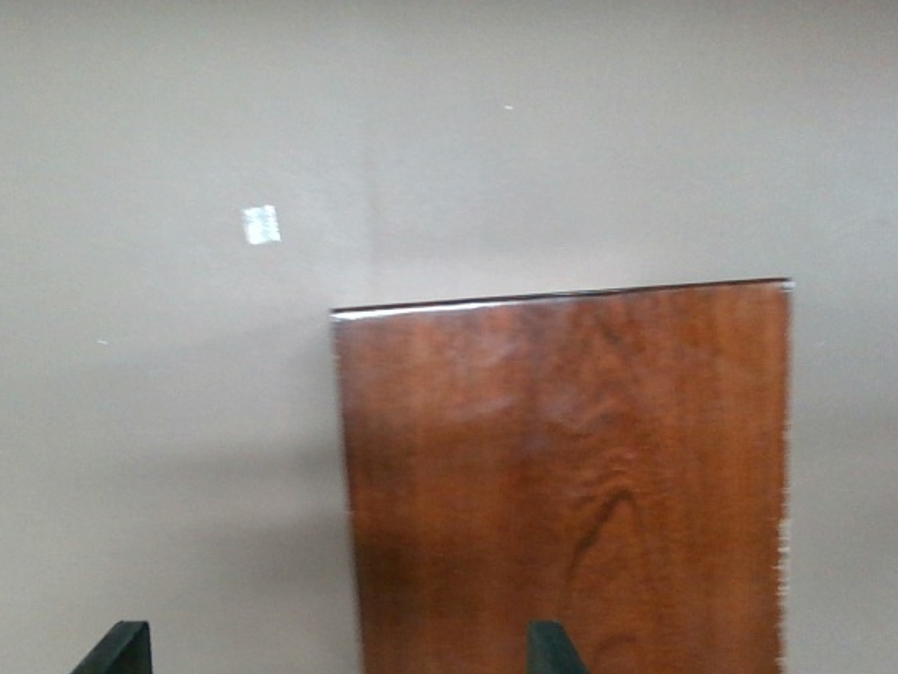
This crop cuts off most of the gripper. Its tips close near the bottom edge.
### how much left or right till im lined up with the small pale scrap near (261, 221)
9.1 cm to the left, more or less.

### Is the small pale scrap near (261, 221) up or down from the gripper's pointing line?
Go up.

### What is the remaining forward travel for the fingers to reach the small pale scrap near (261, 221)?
About 38.8 cm.

